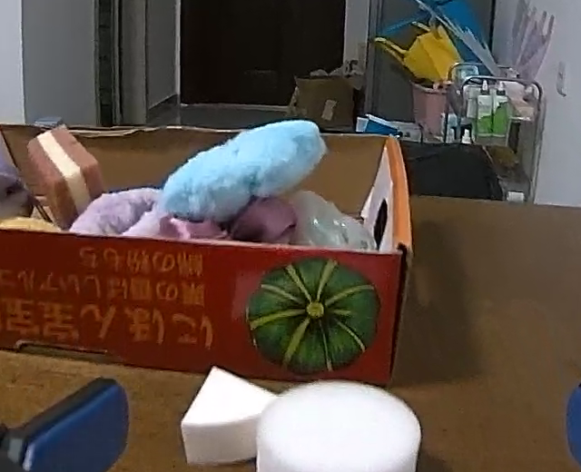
Input: Give the range difference of the spot at pixel (x=446, y=19) relative to the round white sponge located at (x=338, y=468). Round it. Reply in plain English.
Output: Estimated 7 ft.
Input: Is it the case that the spot at pixel (x=404, y=195) lies farther from the camera than the spot at pixel (x=99, y=12)?
Output: no
Input: Less than 7 ft from the camera: is that where the spot at pixel (x=190, y=71) is?
Output: no
Input: Calculate the distance from the round white sponge located at (x=338, y=468) to the spot at pixel (x=446, y=19). Round it. Reply in plain English.
Output: I get 7 ft.
Input: What's the depth of the spot at pixel (x=348, y=63) in this frame? Round it. Reply in plain English.
Output: The camera is 16 ft from the spot at pixel (x=348, y=63).
Input: From the spot at pixel (x=54, y=73), how far is the spot at pixel (x=348, y=63)? Round it. Reply in plain English.
Output: Approximately 8 ft.
Input: Depth to the spot at pixel (x=170, y=445), please. Round it. Reply in plain English.
Output: Roughly 1 ft.
Input: If I drew a straight line from the spot at pixel (x=99, y=12) to the spot at pixel (x=190, y=71), how long would it be? Round it. Reply in plain English.
Output: The distance is about 4 ft.
